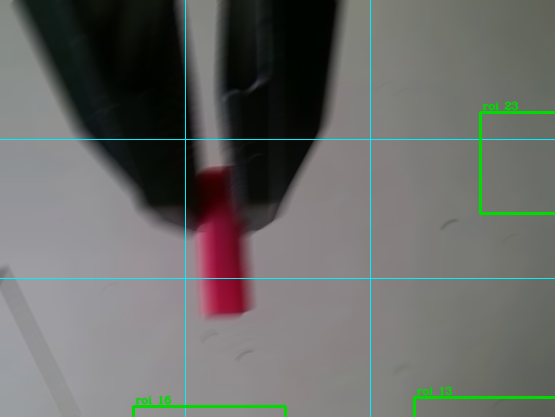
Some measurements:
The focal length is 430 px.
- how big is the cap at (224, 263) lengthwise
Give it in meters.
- 0.033 meters
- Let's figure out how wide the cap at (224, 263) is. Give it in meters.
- 0.010 meters
